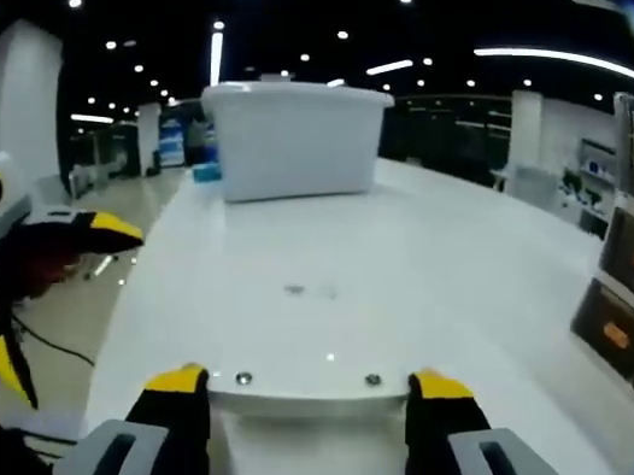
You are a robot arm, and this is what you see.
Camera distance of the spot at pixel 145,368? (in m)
About 0.134 meters from the camera.
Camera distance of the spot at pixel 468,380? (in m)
About 0.133 meters from the camera.
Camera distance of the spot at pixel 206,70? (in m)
About 4.277 meters from the camera.
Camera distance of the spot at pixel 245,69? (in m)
About 4.538 meters from the camera.
